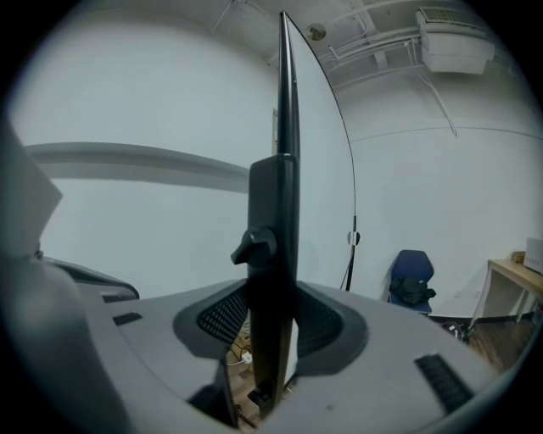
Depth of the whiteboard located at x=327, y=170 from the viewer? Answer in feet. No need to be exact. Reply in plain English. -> The whiteboard located at x=327, y=170 sits about 6ft away.
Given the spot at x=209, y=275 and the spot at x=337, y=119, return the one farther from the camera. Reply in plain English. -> The spot at x=337, y=119 is further.
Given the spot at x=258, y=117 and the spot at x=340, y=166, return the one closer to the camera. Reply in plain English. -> The spot at x=258, y=117 is nearer the lens.
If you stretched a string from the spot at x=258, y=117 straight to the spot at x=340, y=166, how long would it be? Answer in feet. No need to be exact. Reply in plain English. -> approx 4ft
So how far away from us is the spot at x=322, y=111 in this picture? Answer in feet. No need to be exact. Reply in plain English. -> The spot at x=322, y=111 sits about 5ft away.
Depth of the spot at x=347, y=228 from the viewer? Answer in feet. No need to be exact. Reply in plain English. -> The spot at x=347, y=228 sits about 5ft away.
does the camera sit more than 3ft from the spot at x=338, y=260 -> Yes
